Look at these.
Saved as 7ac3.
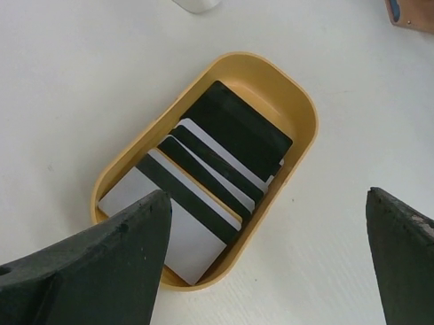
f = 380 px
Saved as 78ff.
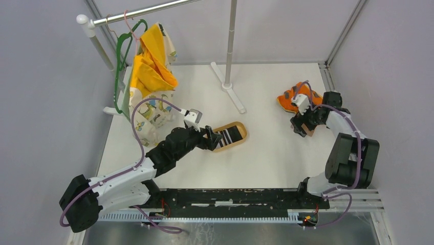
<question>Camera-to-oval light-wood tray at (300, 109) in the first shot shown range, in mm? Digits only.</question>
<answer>321</answer>
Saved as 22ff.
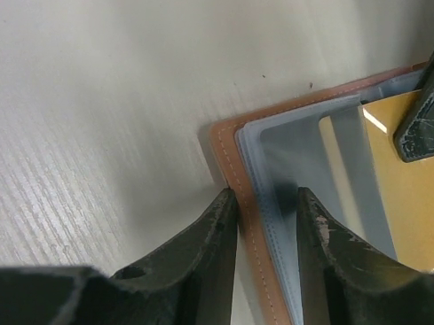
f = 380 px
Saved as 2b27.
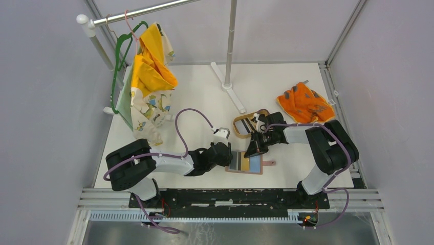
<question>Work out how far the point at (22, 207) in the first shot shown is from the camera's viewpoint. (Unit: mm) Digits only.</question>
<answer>271</answer>
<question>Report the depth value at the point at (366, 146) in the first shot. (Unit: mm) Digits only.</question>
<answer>365</answer>
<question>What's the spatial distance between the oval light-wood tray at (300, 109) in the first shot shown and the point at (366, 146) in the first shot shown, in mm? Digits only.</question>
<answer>94</answer>
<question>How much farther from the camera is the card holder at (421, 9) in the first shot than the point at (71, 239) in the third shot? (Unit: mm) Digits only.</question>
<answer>296</answer>
